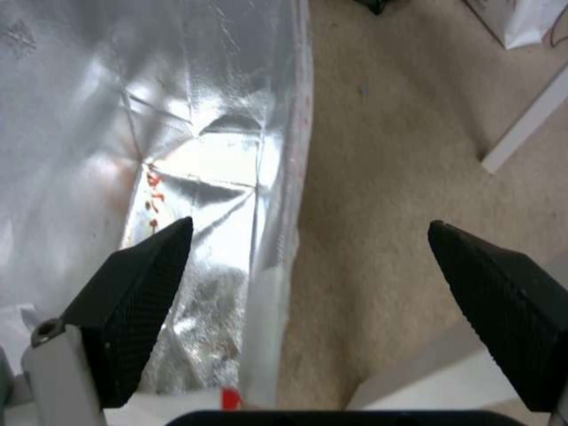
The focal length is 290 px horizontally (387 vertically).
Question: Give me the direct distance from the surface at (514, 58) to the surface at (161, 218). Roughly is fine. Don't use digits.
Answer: one hundred six centimetres

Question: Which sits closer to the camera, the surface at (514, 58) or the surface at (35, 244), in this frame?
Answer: the surface at (35, 244)

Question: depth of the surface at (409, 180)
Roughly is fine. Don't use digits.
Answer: fifty-six centimetres

